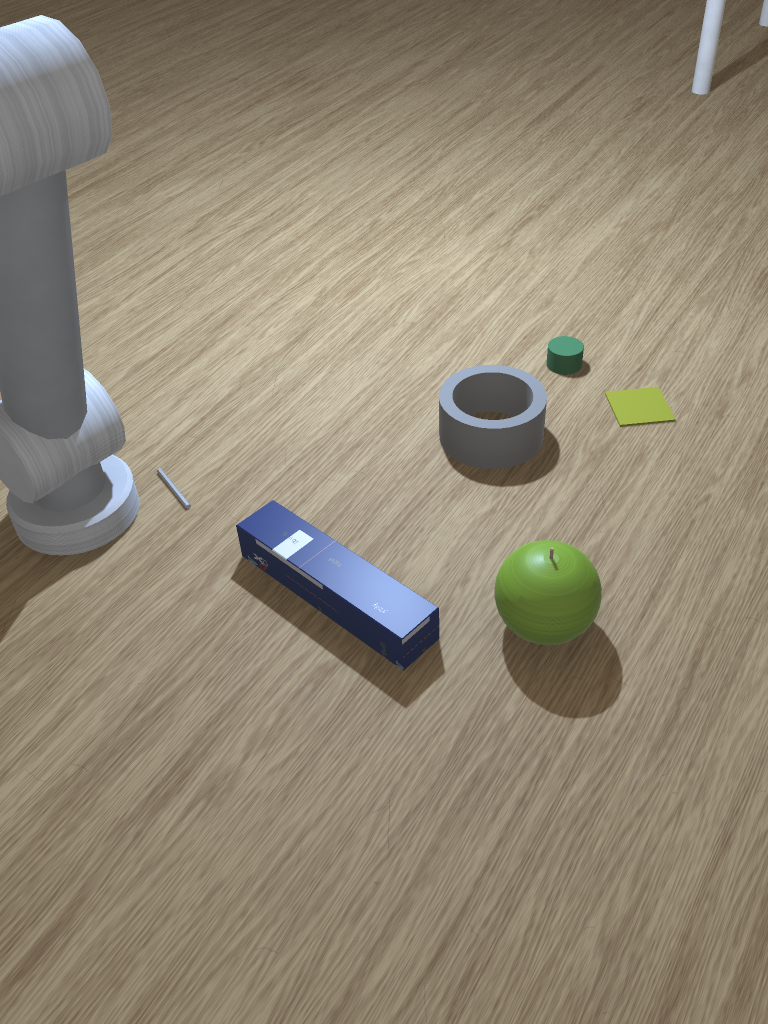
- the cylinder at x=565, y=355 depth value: 997 mm
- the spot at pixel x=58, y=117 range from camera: 560 mm
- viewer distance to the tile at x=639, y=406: 964 mm
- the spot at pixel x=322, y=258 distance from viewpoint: 1220 mm
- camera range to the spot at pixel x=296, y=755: 688 mm
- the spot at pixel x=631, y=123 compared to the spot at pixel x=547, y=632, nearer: The spot at pixel x=547, y=632
